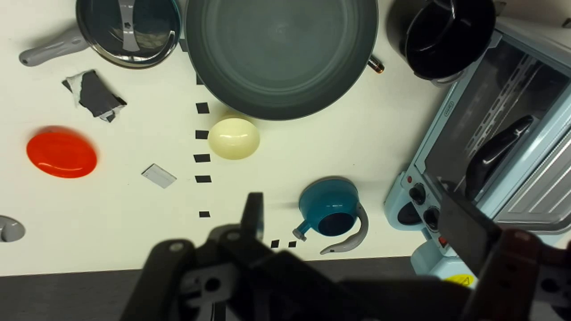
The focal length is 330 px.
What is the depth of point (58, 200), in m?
0.593
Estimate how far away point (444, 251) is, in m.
0.519
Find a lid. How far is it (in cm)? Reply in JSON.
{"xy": [105, 33], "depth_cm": 39.8}
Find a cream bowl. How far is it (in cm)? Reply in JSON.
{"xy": [233, 137], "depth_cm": 53.1}
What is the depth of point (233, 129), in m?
0.523
